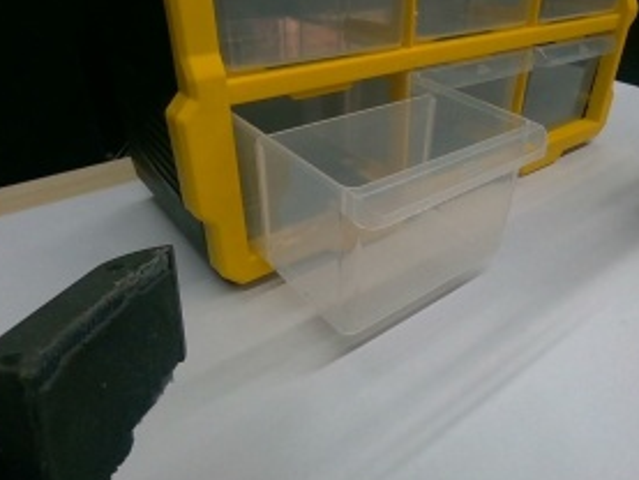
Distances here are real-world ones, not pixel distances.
Calculate the distance from the spot at [289, 441] to the spot at [238, 132]. -> 5.6in
camera to the spot at [591, 280] longer than camera to the spot at [188, 21]? -> yep
What distance is there between the spot at [220, 107] and the spot at [188, 21]? -> 1.5in
Estimate the camera's range to the spot at [554, 402]. -> 8.8in
What's the depth to the spot at [241, 245]? -> 10.9in
